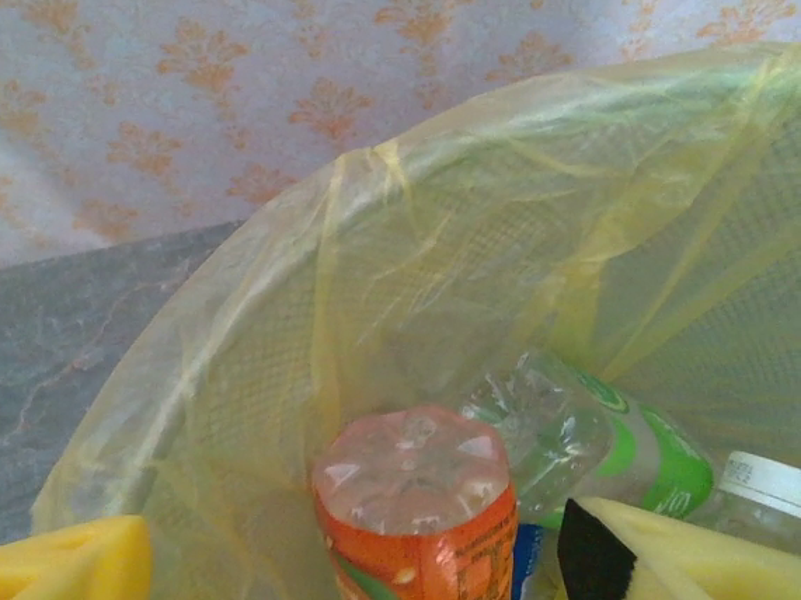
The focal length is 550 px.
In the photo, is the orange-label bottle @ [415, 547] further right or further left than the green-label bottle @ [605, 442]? Left
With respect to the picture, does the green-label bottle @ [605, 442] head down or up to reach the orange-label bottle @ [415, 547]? Down
